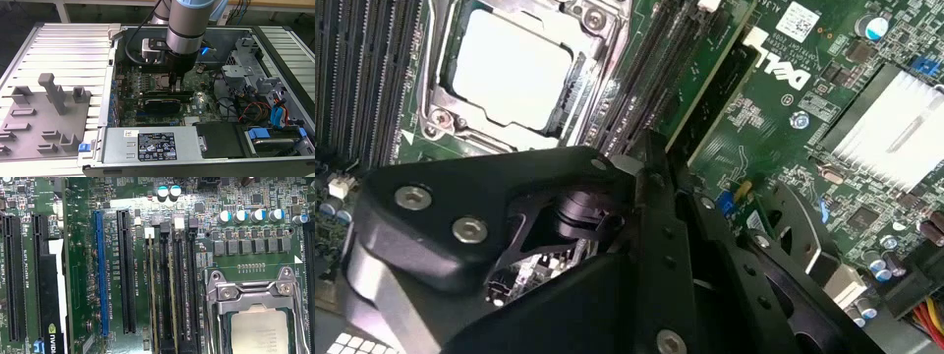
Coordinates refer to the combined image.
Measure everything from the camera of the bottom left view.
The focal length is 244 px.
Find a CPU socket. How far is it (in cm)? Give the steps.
Location: (258, 332)
Edge pixels: (205, 329), (303, 325)
Size in the image = √((303 - 205)² + (329 - 325)²) = 98 px
True size ≈ 7.7 cm
Distance = focal length · true size / size in the image = 244 · 7.7 / 98 = 19.2 cm
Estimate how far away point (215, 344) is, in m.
0.18
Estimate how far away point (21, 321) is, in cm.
17.7
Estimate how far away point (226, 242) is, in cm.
18.7
